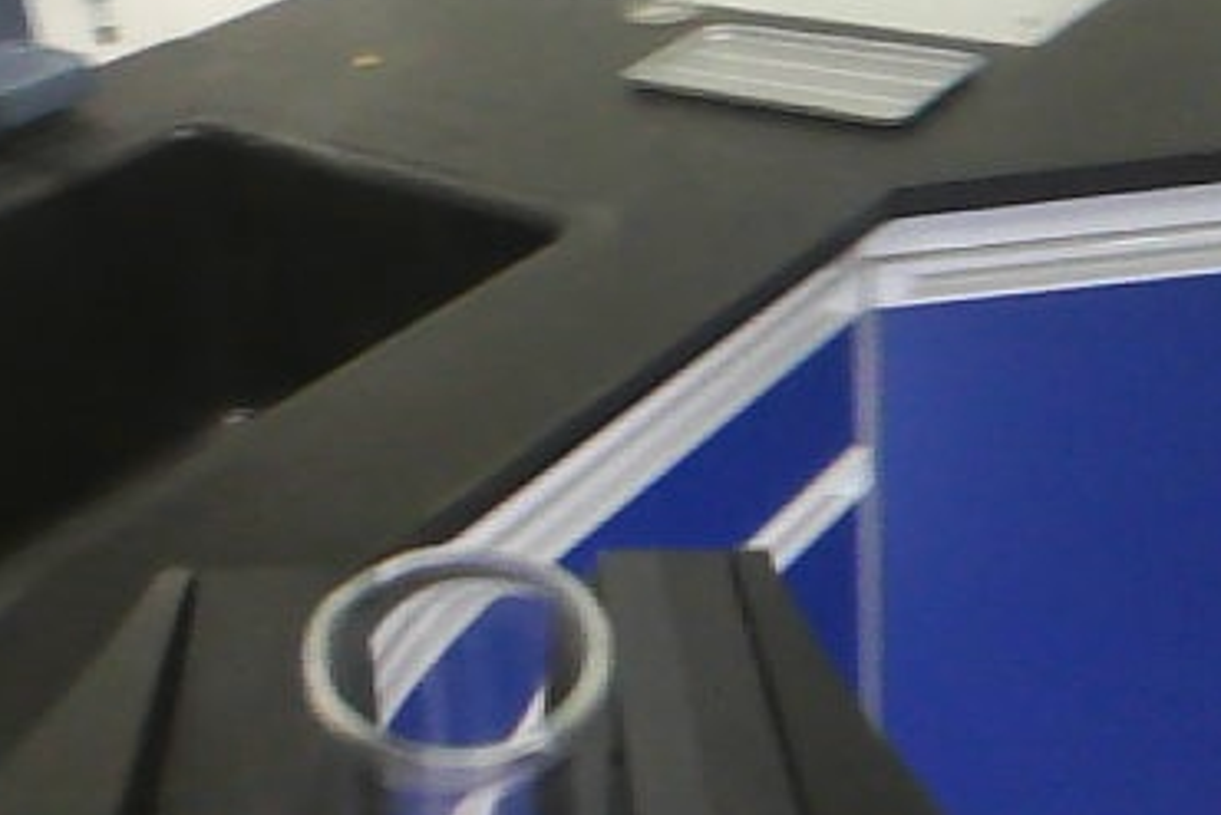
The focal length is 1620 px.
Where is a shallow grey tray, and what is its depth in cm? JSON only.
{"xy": [833, 77], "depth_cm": 123.5}
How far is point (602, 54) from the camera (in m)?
1.358
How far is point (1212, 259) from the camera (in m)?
1.125
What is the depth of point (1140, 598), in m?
1.251
